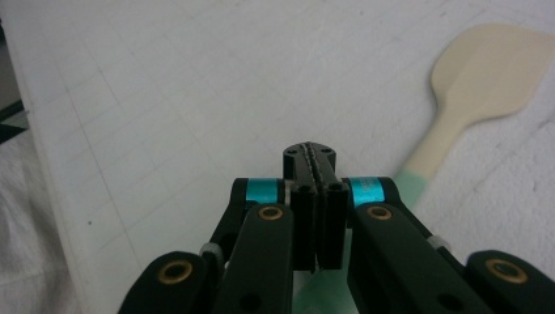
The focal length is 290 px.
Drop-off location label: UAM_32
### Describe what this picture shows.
A black gripper with blue accents is held over a spatula with a cream head and a green handle, lying on a white surface with faint grid lines.

### Tell me the distance between the surface at (x=55, y=281) and the spatula seen at (x=491, y=72).
28.3 centimetres

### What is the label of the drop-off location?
The drop-off location is labelled UAM_32.

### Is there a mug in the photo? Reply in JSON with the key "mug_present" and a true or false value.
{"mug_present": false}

### how far away is the surface at (x=251, y=179) from the camera in this shot
It's roughly 8.8 centimetres from the lens.

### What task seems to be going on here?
The gripper seems to be either about to pick up the spatula or to have just put it down.

### farther from camera: the surface at (x=71, y=145) than the surface at (x=160, y=206)?
Yes

### What depth does the camera see the spatula seen at (x=491, y=72) at?
Maybe 12.7 centimetres.

